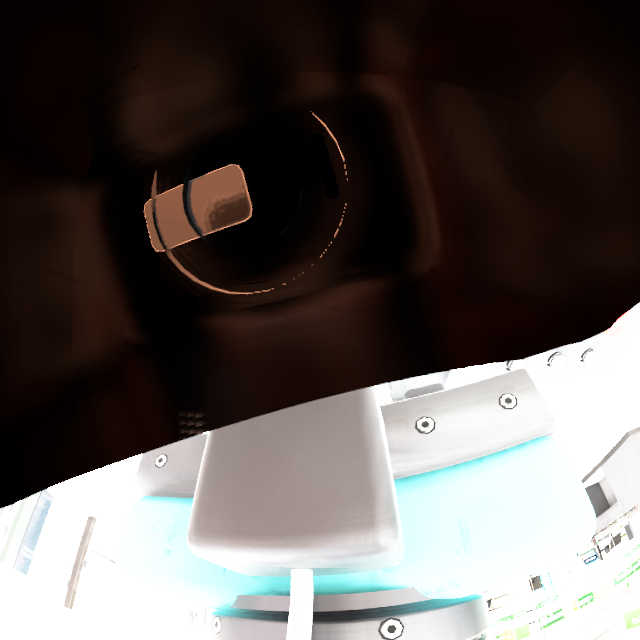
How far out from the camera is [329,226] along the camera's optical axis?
58 mm

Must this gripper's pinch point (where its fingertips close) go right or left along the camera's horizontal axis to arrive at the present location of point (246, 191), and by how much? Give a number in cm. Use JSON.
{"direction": "left", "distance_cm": 1.8}

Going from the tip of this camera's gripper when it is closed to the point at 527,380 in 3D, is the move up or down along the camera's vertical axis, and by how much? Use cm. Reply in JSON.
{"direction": "down", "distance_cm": 2.3}

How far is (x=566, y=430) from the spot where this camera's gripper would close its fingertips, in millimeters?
3021

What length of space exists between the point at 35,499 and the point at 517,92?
4869 millimetres

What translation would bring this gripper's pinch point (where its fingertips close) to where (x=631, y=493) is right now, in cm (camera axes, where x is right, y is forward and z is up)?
(365.8, 183.3, -204.8)

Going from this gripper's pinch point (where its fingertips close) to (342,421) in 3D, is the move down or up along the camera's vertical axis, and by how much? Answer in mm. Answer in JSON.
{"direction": "down", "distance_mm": 24}

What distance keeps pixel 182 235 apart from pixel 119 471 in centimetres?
311.1

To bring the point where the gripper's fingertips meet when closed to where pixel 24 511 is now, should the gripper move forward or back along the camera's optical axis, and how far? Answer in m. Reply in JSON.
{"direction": "forward", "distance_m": 1.946}

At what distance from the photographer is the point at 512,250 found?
0.089 ft

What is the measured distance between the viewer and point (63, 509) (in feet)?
11.346

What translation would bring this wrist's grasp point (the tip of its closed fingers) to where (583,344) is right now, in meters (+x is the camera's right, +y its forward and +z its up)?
(0.247, 0.069, -0.031)

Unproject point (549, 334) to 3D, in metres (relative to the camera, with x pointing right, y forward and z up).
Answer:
(0.015, 0.017, -0.001)

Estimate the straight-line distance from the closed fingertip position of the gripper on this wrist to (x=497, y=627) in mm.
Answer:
11991

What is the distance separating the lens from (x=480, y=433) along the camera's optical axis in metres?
0.059

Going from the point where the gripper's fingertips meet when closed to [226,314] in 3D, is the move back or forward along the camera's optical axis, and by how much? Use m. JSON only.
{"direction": "back", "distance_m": 0.098}

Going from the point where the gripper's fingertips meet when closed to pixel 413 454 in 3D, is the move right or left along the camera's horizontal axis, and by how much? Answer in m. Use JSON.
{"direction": "right", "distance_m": 0.016}

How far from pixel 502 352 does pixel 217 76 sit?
50 mm

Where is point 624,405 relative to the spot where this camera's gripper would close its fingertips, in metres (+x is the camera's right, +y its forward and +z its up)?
(2.975, 1.828, -0.844)

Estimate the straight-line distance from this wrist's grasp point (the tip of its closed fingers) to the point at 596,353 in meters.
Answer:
0.294
